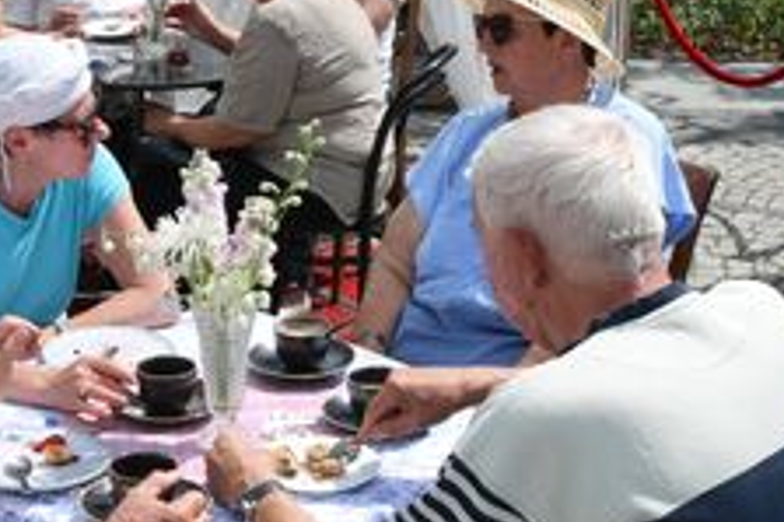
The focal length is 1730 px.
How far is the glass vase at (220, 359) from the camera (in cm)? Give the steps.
Edges: (224, 308), (224, 423)
Physical span ≈ 19.5 cm
Apparent span = 423 - 308 = 115 px
Distance from the camera = focal length · physical span / apparent span = 1730 · 19.5 / 115 = 293.3 cm
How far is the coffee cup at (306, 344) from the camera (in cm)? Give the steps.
Edges: (303, 313), (303, 374)
Physical span ≈ 11.4 cm
Apparent span = 374 - 313 = 61 px
Distance from the camera = focal length · physical span / apparent span = 1730 · 11.4 / 61 = 323.3 cm
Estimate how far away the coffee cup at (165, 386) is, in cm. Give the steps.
Edges: (137, 386), (202, 386)
Physical span ≈ 11.4 cm
Apparent span = 202 - 137 = 65 px
Distance from the camera = focal length · physical span / apparent span = 1730 · 11.4 / 65 = 303.4 cm
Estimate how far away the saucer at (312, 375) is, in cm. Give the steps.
Edges: (249, 361), (353, 360)
Physical span ≈ 19.6 cm
Apparent span = √((353 - 249)² + (361 - 360)²) = 104 px
Distance from the camera = focal length · physical span / apparent span = 1730 · 19.6 / 104 = 326.0 cm
